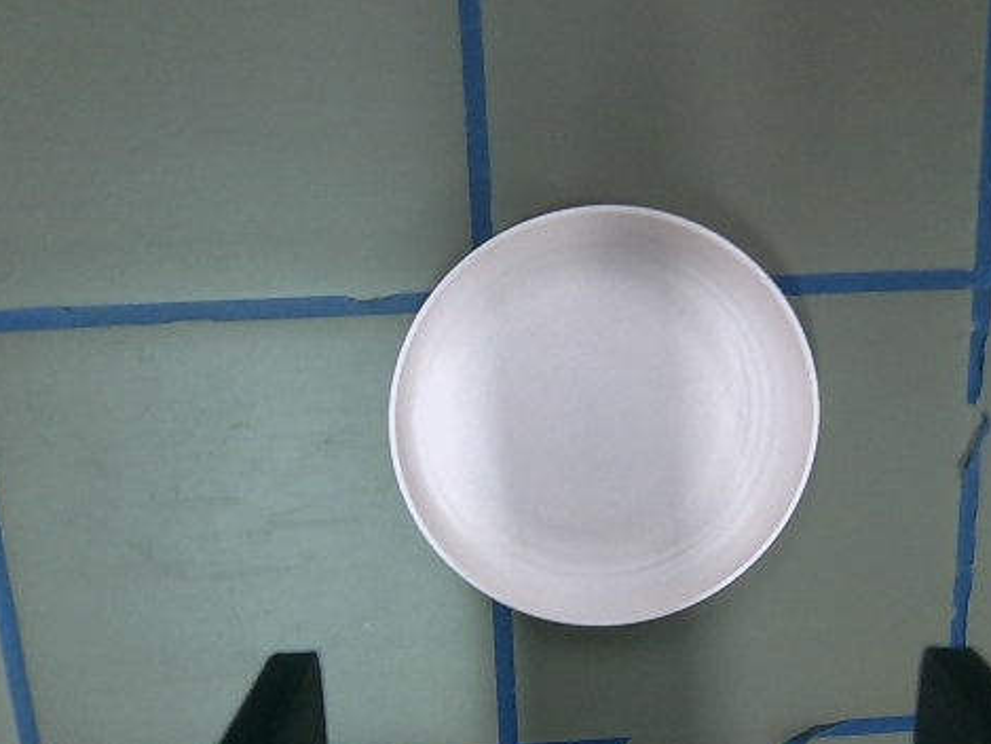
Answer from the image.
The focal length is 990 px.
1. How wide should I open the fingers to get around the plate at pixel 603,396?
7.6 inches
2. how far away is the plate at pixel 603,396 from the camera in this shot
18.5 inches
